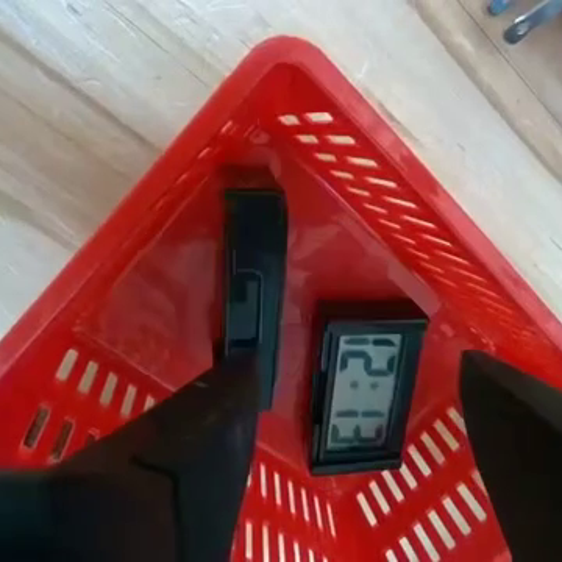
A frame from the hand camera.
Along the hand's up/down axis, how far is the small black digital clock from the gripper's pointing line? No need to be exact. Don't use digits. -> down: four centimetres
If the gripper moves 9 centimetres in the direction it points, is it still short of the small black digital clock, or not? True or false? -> false
